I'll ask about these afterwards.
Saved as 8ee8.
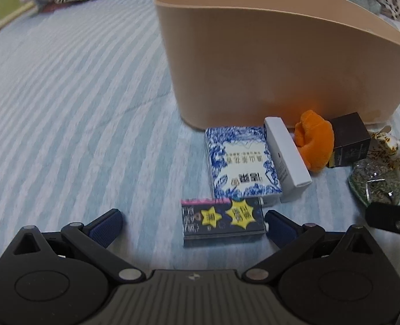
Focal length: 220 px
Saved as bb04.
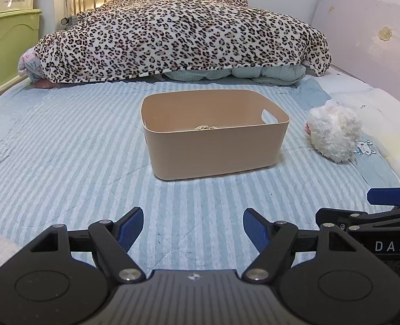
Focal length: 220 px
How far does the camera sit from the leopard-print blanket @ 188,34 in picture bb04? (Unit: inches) 29.8 inches
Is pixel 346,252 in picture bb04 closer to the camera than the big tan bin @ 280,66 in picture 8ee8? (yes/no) yes
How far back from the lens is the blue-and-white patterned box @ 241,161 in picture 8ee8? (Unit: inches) 5.8 inches
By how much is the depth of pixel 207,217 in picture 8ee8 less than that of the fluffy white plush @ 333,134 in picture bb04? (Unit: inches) 13.4 inches
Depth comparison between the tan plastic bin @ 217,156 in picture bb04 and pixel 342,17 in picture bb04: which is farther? pixel 342,17 in picture bb04
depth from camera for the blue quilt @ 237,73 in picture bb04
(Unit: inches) 36.5 inches
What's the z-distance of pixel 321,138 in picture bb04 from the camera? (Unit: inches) 18.6 inches
